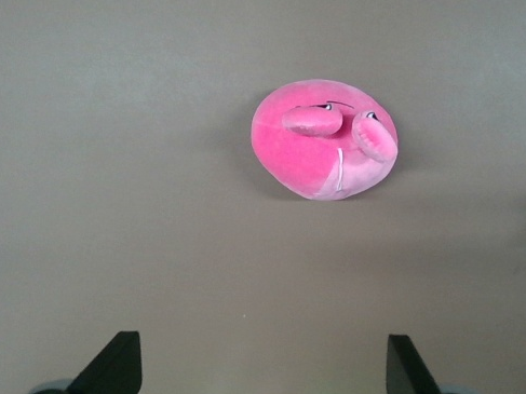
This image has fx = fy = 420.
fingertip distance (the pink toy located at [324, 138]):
12.5in
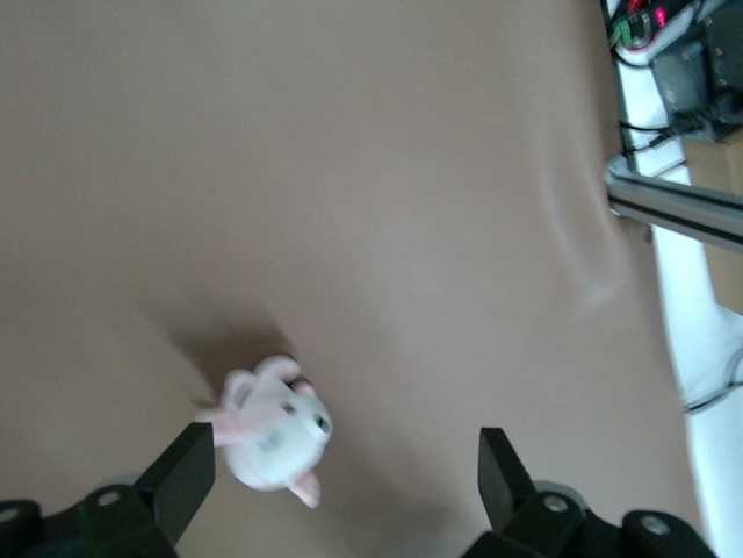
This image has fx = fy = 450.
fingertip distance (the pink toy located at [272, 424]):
13.5in
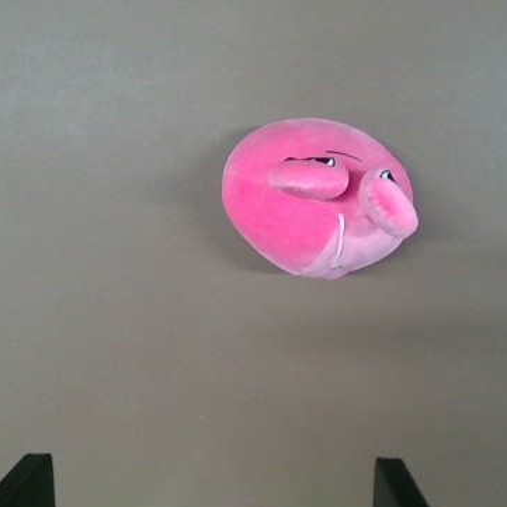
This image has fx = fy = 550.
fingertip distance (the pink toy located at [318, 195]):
11.7in
